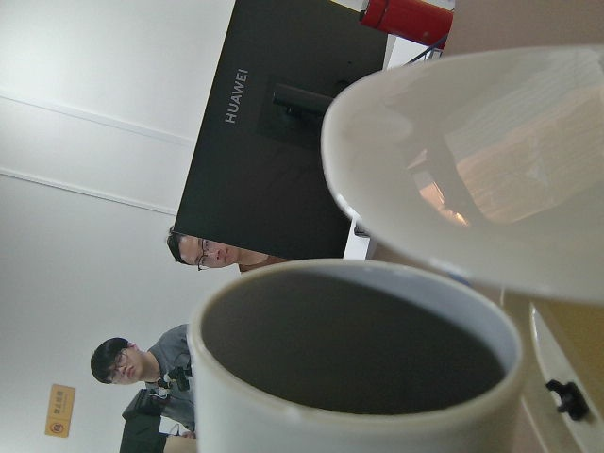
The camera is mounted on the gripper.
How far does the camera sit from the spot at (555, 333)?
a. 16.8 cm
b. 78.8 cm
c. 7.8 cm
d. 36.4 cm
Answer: a. 16.8 cm
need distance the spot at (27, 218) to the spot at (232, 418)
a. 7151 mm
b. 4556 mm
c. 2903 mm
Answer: c. 2903 mm
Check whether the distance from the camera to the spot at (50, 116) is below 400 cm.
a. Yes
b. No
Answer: a. Yes
